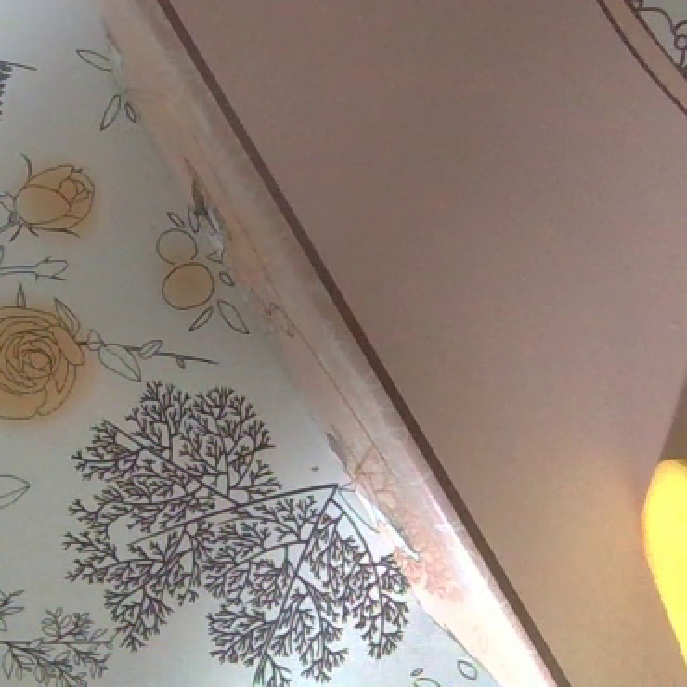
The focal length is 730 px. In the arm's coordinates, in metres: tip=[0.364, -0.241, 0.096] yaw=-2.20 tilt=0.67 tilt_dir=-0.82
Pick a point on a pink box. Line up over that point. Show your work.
Pink box: pixel (465, 186)
Where the gripper would land: (228, 456)
Error right in the picture ≈ 0.026 m
Error up in the picture ≈ 0.042 m
Picture right, in the arm's axes = (cos(yaw), sin(yaw)) = (cos(-2.20), sin(-2.20)) = (-0.589, -0.808)
Picture up, in the arm's axes = (-sin(yaw), cos(yaw)) = (0.808, -0.589)
Move = error right * picture right + error up * picture up = 0.026 * (-0.589, -0.808) + 0.042 * (0.808, -0.589) = (0.019, -0.046) m
Target = tip + move = (0.364, -0.241) + (0.019, -0.046) = (0.383, -0.287) m
Length of the move = sqrt(0.019^2 + (-0.046)^2) = 0.050 m
Lined up to begin with (within 0.02 m)? 0.050 >= 0.02, so no
